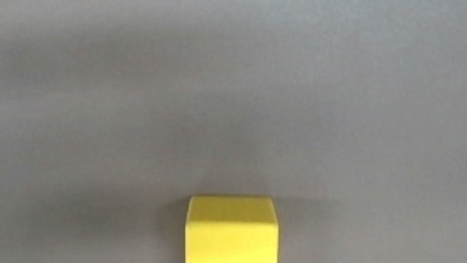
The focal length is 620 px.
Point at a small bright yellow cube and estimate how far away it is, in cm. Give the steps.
Position in the image: (231, 233)
Edges: (186, 253), (277, 253)
Size in the image = 277 - 186 = 91 px
True size ≈ 4.9 cm
Distance from the camera = focal length * true size / size in the image = 620 * 4.9 / 91 = 33.4 cm
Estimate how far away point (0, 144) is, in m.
0.363
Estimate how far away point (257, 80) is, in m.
0.355
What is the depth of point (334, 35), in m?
0.348
